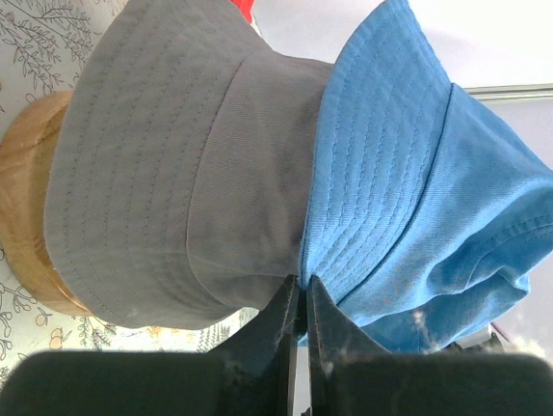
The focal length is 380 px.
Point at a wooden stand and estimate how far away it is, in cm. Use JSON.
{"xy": [29, 142], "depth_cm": 19.5}
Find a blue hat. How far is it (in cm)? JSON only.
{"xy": [435, 211], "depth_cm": 16.5}
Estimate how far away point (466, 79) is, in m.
0.972
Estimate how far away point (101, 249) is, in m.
0.158
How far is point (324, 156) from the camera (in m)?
0.136
